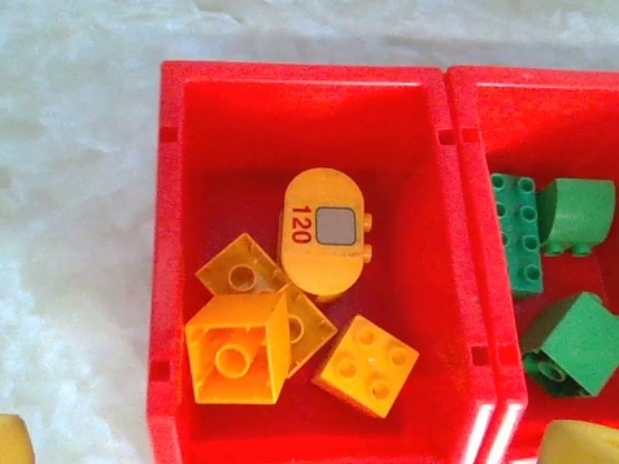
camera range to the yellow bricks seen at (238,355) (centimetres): 19.3
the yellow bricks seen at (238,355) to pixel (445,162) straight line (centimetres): 11.3
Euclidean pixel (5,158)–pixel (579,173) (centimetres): 31.4
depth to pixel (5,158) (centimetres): 26.7
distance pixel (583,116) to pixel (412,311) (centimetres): 12.3
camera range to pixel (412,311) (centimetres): 24.2
